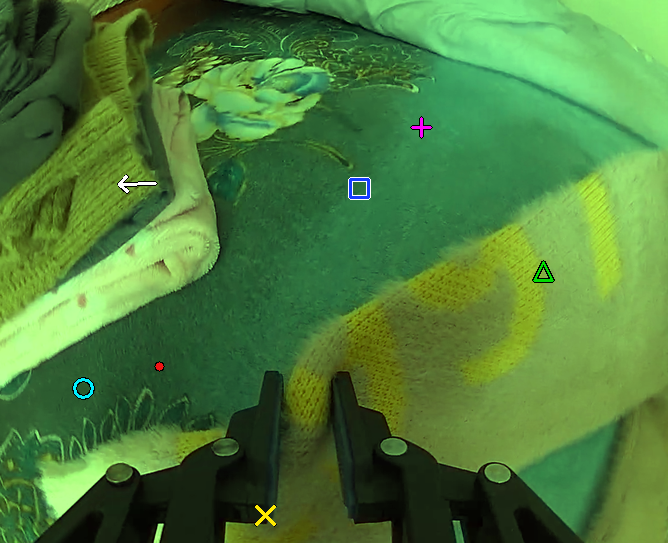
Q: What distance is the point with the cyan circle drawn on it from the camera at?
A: 15.9 cm
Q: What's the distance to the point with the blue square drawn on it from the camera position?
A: 24.3 cm
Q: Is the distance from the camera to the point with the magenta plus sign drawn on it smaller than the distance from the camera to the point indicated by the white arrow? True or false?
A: false
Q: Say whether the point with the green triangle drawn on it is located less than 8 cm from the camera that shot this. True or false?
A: false
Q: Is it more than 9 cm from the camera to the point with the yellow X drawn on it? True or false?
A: false
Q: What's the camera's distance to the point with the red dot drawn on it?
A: 16.9 cm
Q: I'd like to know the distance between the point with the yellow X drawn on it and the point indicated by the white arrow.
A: 14.5 cm
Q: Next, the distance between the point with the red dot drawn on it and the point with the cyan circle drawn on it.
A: 5.7 cm
